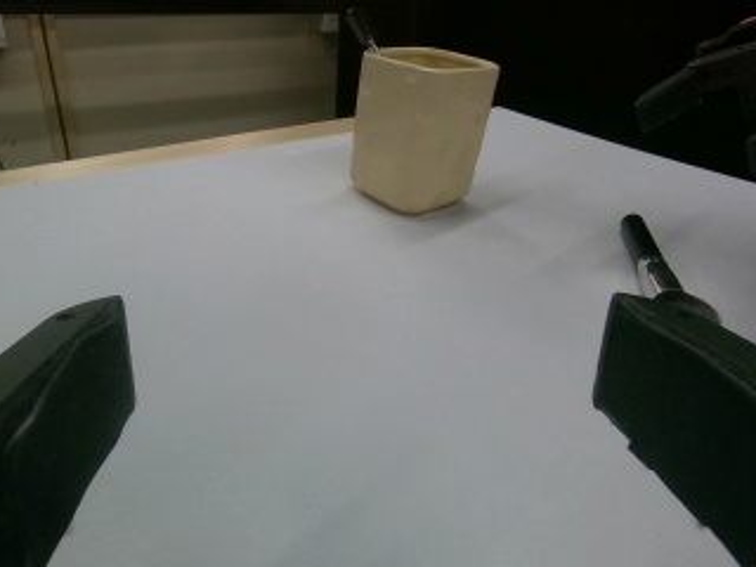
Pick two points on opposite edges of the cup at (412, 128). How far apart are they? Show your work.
True size ~ 9.7 cm
Opposite edges: (356, 116), (481, 144)
Size in pixels = sqrt((481 - 356)**2 + (144 - 116)**2) = 128 px
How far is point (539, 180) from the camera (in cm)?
48.5
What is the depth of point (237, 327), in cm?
27.3
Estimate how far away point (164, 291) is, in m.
0.29
